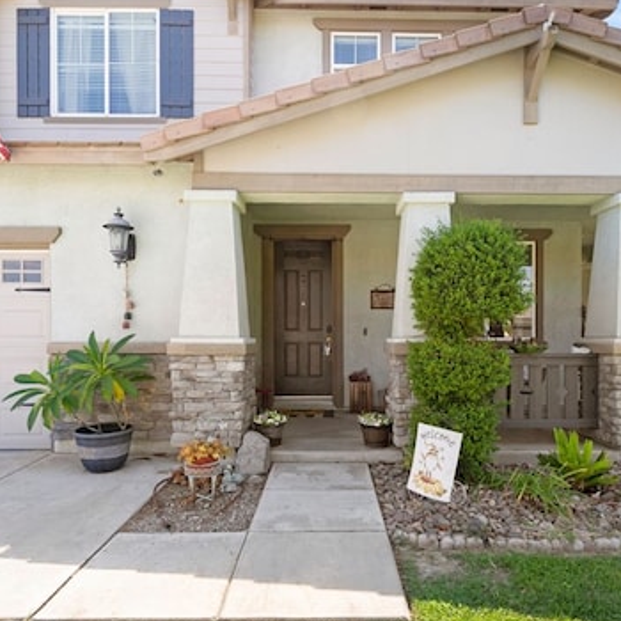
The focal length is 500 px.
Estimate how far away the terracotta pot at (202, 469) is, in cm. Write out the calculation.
Edges: (183, 470), (221, 470)
Real size ≈ 36.2 cm
Size in pixels = 221 - 183 = 38 px
Distance = focal length * real size / size in pixels = 500 * 36.2 / 38 = 476.3 cm
